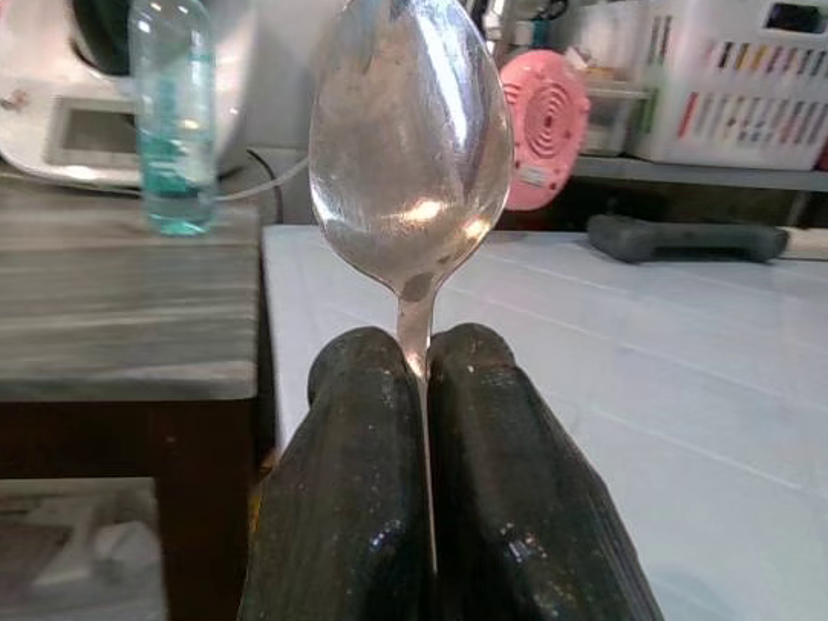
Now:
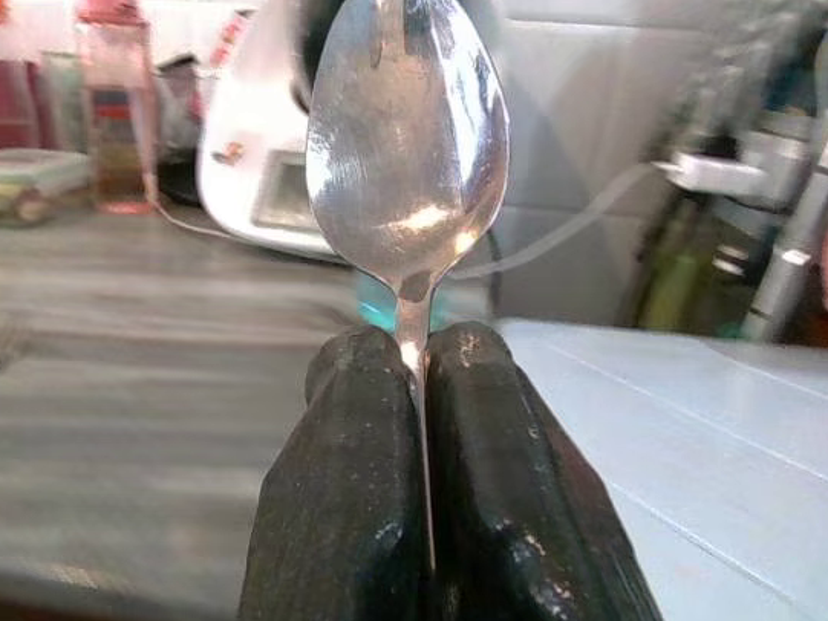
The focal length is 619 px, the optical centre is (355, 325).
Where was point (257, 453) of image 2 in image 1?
[72, 309]
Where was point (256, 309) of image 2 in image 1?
[59, 229]
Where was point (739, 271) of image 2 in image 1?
hidden
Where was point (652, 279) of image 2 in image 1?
hidden
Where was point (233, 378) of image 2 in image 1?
[45, 271]
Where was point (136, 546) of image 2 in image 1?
out of view
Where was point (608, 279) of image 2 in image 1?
hidden
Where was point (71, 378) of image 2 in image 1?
out of view
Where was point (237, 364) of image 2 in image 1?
[48, 263]
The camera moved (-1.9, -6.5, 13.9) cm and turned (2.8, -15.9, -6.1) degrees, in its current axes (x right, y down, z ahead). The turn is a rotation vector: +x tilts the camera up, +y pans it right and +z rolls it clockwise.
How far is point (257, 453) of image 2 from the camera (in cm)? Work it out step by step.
In image 1: (72, 309)
Lens distortion: small
Corrected for the turn = (72, 309) rotated by (-2.8, 15.9, 6.1) degrees = (262, 321)
Disparity in y = 321 - 453 = -132 px
Pixels from centre = 321 - 325 = -4 px
Depth = (focal length * move down - pixels from centre * move ahead) / disparity = (619 * (-6.5) - (-4) * 13.9) / (-132) = (-4023.5 - (-55.6)) / (-132) = -3967.9 / (-132) = 30.1 cm
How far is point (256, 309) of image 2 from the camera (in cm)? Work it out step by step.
In image 1: (59, 229)
Lens distortion: small
Corrected for the turn = (59, 229) rotated by (-2.8, 15.9, 6.1) degrees = (260, 247)
Disparity in y = 247 - 309 = -62 px
Pixels from centre = 247 - 325 = -78 px
Depth = (focal length * move down - pixels from centre * move ahead) / disparity = (619 * (-6.5) - (-78) * 13.9) / (-62) = (-4023.5 - (-1084.2)) / (-62) = -2939.3 / (-62) = 47.4 cm
